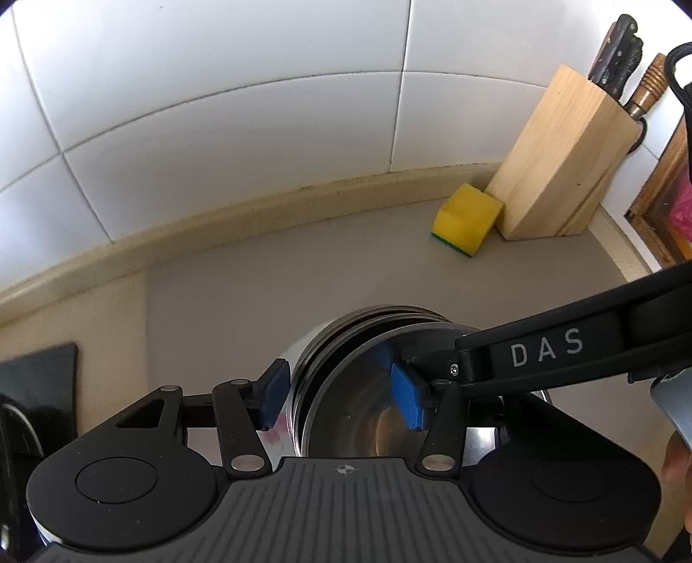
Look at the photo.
Depth to the spot at x=392, y=176, please. Measure in metres. Answer in JSON.
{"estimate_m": 0.352}
Depth to the spot at x=94, y=183, please. Measure in metres. Answer in JSON.
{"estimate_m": 0.226}
Depth to the spot at x=170, y=296, please. Measure in metres. Answer in JSON.
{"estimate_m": 0.301}
